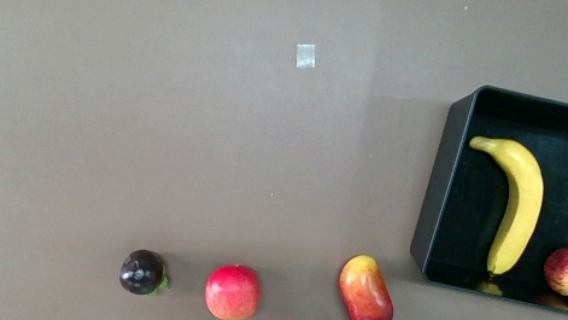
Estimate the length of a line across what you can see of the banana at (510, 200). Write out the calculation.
Actual size ~ 15.7 cm
Edges: (502, 139), (519, 256)
Apparent size = sqrt((519 - 502)**2 + (256 - 139)**2) = 118 px
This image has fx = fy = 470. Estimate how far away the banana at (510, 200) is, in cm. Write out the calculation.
Distance = focal length * actual size / apparent size = 470 * 15.7 / 118 = 62.5 cm
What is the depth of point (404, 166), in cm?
64.7
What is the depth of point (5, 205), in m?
0.685
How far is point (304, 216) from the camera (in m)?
0.665
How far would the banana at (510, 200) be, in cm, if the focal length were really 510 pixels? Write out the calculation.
Distance = focal length * actual size / apparent size = 510 * 15.7 / 118 = 67.9 cm
